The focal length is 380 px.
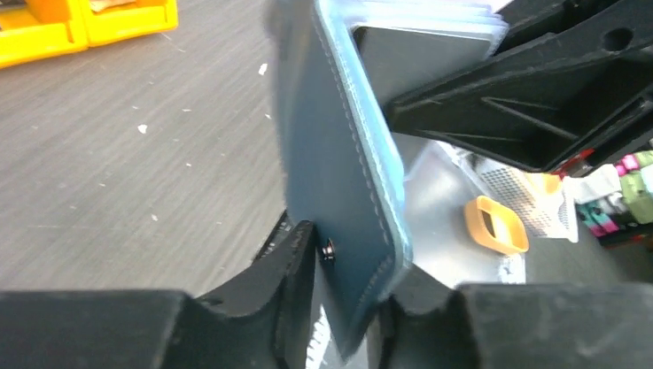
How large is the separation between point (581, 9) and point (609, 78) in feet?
0.092

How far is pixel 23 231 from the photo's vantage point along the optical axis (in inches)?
12.99

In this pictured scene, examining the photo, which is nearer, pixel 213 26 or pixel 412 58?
pixel 412 58

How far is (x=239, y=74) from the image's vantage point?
568mm

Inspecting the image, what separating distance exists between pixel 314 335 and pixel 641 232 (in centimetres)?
566.8

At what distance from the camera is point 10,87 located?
1.209 feet

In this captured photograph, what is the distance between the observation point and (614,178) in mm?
4115

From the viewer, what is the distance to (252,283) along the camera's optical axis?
0.085 m

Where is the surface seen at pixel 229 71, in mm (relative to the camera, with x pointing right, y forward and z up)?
(-139, 559, 165)

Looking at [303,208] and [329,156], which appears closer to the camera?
[329,156]

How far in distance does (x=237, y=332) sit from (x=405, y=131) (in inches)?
4.82

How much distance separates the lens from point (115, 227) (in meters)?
0.377

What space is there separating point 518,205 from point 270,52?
28.57 inches

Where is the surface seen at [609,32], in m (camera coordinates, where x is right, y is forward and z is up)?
(0.096, 0.124, 0.052)

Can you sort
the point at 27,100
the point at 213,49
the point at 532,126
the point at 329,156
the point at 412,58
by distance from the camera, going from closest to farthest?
the point at 329,156 < the point at 412,58 < the point at 532,126 < the point at 27,100 < the point at 213,49

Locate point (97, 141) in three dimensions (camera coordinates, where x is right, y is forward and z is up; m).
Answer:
(-0.234, 0.400, 0.045)

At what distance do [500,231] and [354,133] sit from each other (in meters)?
0.876

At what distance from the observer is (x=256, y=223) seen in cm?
48.2

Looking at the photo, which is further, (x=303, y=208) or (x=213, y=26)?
(x=213, y=26)

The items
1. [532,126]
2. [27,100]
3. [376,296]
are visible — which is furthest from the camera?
[27,100]

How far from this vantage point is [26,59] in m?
0.361

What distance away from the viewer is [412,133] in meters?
0.157

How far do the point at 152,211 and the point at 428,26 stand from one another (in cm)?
35.8
